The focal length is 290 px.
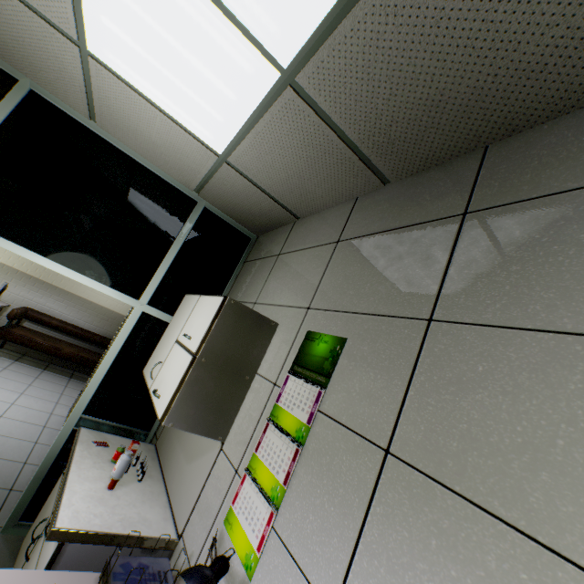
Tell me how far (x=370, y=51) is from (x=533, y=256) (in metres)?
0.98

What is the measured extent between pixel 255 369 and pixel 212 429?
43 centimetres

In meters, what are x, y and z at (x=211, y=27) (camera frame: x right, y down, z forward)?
(-0.37, -1.21, 1.34)

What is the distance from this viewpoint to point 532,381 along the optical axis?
0.77 meters

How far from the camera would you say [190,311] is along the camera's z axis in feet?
7.63

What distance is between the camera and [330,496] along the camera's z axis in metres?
1.06

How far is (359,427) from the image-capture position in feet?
3.63

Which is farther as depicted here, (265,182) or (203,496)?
(265,182)

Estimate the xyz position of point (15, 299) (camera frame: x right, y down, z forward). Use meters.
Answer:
(-6.00, 0.17, 6.34)

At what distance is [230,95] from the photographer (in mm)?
1655

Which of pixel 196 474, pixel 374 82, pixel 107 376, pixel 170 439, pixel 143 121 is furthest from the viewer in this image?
pixel 107 376

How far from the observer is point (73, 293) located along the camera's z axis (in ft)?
22.5

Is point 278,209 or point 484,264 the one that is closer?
point 484,264

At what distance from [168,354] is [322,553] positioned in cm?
165

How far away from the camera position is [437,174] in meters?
1.47

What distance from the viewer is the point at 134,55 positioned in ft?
5.52

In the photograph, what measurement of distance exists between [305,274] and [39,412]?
4.86m

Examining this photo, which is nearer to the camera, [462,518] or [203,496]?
[462,518]

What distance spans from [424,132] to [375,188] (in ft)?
1.64

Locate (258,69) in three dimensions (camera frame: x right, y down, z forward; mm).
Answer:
(-164, -1091, 1434)

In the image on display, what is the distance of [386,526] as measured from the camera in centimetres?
87

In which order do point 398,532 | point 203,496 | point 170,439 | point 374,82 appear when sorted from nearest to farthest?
1. point 398,532
2. point 374,82
3. point 203,496
4. point 170,439

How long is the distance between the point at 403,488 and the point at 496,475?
27 cm
